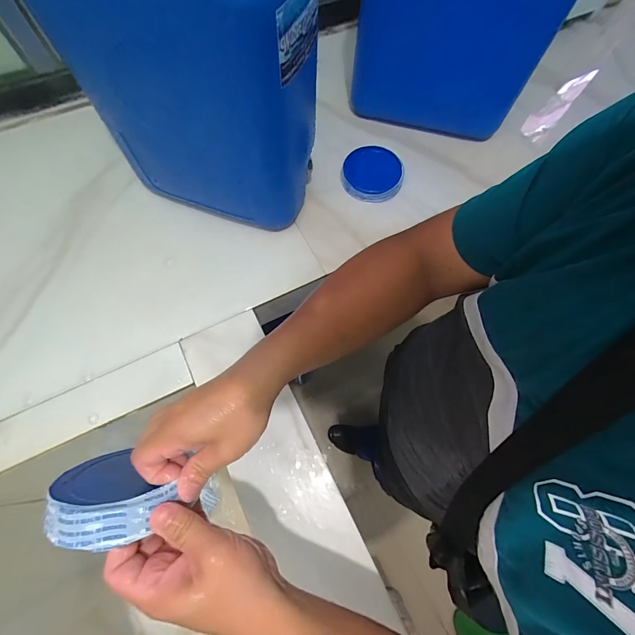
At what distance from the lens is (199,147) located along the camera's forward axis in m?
0.48

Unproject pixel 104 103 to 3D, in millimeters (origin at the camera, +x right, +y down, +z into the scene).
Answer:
(-292, -294, 448)

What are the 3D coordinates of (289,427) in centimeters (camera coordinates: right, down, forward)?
(-4.3, 16.9, 50.4)

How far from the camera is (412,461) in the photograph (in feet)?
1.26

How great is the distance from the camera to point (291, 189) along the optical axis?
0.56 meters

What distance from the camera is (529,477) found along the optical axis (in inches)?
9.04

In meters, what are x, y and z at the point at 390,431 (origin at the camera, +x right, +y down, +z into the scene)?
(0.099, 0.156, 0.447)

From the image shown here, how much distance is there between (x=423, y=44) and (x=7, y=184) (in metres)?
0.79

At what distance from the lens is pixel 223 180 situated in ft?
1.74

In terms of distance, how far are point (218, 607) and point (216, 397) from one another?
151mm

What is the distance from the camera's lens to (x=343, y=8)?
32.17 inches

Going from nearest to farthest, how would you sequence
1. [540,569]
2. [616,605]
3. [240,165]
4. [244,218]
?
[616,605], [540,569], [240,165], [244,218]

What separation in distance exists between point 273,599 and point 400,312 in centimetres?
26.5

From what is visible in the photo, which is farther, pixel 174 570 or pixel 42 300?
pixel 42 300

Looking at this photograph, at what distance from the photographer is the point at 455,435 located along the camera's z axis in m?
0.33

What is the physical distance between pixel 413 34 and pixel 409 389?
23.49 inches

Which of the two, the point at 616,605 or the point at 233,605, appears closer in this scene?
the point at 616,605

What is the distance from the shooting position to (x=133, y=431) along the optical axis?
1.629ft

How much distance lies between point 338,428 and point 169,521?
1106mm

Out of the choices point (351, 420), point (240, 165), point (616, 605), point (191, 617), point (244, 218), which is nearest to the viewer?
point (616, 605)

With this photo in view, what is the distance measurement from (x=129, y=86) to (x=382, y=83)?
0.46 metres

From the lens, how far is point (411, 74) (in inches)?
24.95
